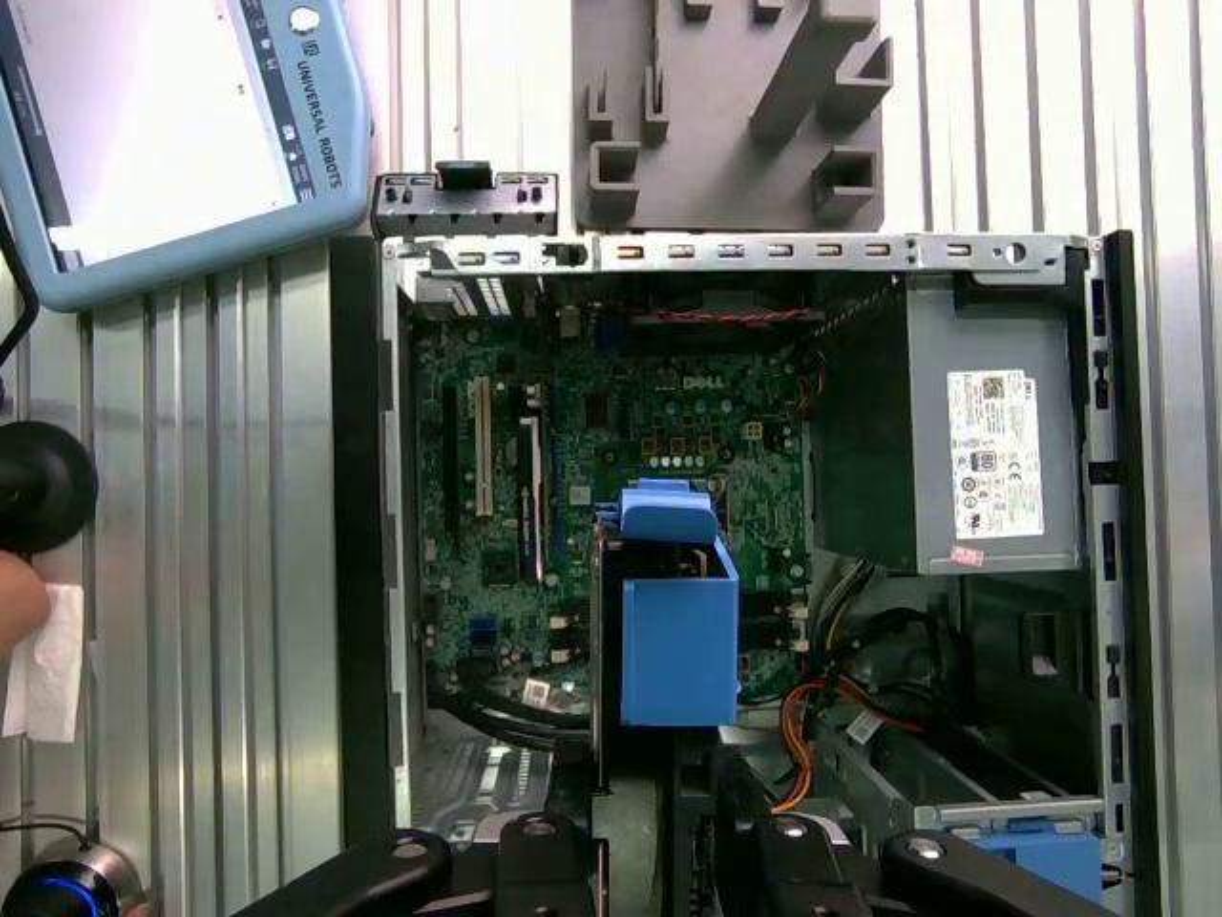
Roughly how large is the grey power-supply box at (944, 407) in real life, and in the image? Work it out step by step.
Real span ≈ 13.6 cm
Edge pixels: (940, 278), (950, 572)
Apparent span = √((950 - 940)² + (572 - 278)²) = 294 px
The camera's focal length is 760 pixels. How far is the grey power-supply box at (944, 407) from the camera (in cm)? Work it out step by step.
Distance from the camera = focal length · real span / apparent span = 760 · 13.6 / 294 = 35.2 cm
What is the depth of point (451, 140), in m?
0.49
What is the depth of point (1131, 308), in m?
0.34
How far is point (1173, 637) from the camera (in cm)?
51.8
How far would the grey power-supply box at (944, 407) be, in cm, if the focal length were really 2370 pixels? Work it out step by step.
Distance from the camera = focal length · real span / apparent span = 2370 · 13.6 / 294 = 109.6 cm
